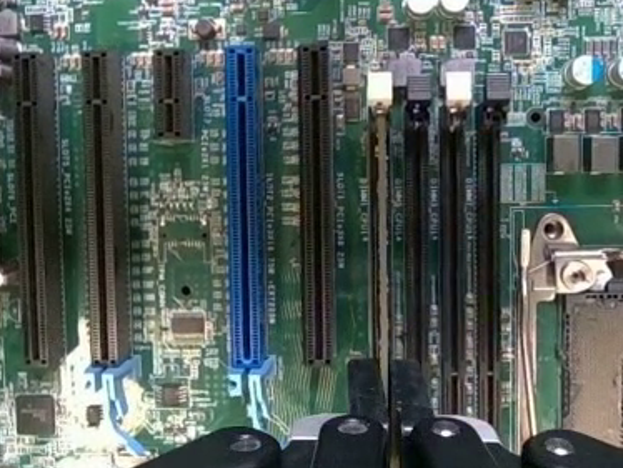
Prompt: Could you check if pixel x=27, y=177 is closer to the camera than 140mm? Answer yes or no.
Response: no

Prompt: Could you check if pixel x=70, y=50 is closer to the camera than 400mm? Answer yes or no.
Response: yes

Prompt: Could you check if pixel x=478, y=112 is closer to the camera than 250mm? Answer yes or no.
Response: yes

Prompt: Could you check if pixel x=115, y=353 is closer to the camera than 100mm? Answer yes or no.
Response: no

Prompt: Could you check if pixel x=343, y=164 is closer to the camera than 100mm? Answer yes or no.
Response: no

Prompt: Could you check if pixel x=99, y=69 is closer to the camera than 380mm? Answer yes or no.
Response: yes

